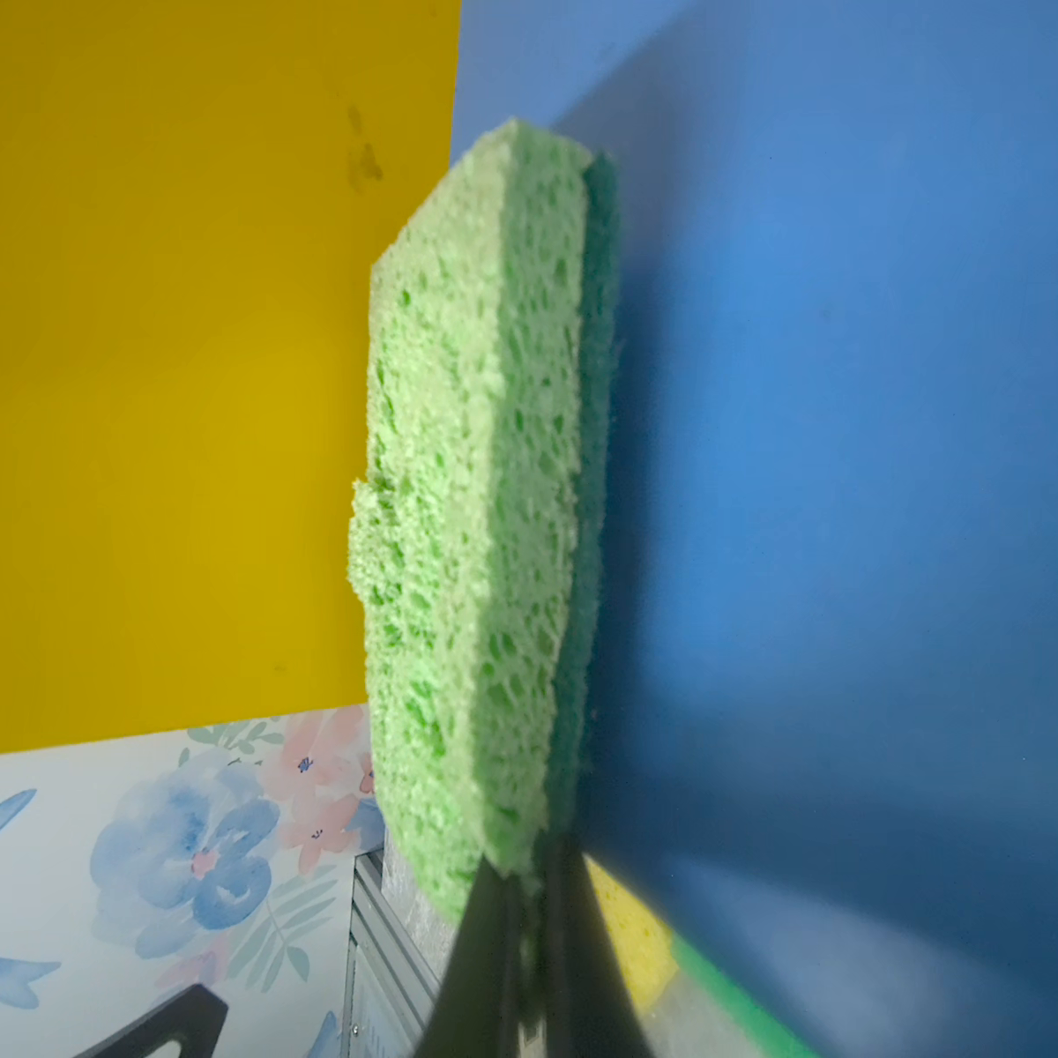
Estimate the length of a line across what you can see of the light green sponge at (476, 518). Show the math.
Real size ~ 10.9 cm
Edges: (451, 917), (502, 127)
Size in the image = sqrt((502 - 451)**2 + (917 - 127)**2) = 792 px
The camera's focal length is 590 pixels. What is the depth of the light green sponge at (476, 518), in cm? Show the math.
Depth = focal length * real size / size in the image = 590 * 10.9 / 792 = 8.1 cm
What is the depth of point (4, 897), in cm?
41.4
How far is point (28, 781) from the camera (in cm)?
41.4
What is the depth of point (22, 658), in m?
0.114
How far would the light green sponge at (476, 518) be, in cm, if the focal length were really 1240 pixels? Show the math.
Depth = focal length * real size / size in the image = 1240 * 10.9 / 792 = 17.1 cm
